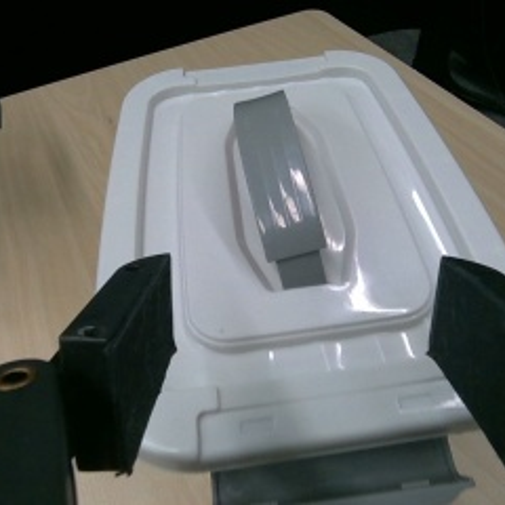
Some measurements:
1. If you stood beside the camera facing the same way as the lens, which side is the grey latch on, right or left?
Right.
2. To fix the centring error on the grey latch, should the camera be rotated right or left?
Right.
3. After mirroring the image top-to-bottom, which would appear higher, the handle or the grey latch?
The grey latch.
